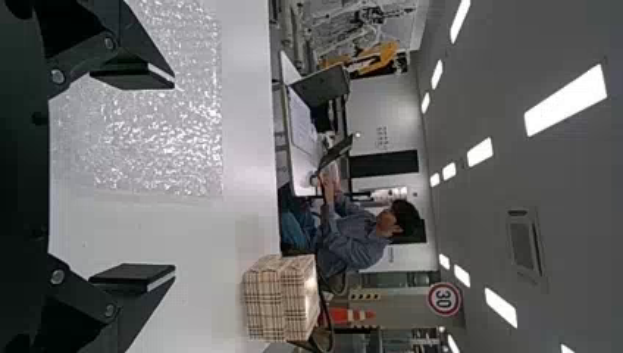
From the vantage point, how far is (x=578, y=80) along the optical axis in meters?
2.564

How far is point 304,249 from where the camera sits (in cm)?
191.9

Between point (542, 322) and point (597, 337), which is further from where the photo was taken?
point (542, 322)

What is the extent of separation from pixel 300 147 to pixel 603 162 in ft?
8.283

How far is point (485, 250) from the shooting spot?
17.782 feet

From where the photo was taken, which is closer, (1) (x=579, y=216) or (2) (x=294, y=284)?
(2) (x=294, y=284)

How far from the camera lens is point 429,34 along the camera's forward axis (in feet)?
25.515

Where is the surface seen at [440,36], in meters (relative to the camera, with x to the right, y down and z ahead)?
(2.719, -3.059, 6.982)

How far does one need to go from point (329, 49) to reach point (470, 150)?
10.157 ft

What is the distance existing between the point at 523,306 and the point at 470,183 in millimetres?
2465

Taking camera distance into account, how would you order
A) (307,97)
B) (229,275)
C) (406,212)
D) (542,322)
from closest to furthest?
(229,275)
(307,97)
(406,212)
(542,322)

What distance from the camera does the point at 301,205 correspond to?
2034 mm

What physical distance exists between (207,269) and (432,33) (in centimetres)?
842.2

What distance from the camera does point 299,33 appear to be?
4.698 meters

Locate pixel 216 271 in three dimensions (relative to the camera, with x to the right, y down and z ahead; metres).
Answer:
(-0.127, 0.123, 0.406)

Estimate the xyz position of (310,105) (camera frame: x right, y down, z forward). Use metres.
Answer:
(-0.028, -0.347, 1.586)

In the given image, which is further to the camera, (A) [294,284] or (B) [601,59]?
(B) [601,59]

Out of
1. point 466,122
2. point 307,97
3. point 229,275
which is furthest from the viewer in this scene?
point 466,122

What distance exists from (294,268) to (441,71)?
794.0 centimetres

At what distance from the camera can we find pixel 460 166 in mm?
6580

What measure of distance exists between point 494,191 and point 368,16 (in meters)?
3.162

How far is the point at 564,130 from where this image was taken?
9.462 ft

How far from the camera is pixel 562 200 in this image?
3036 mm
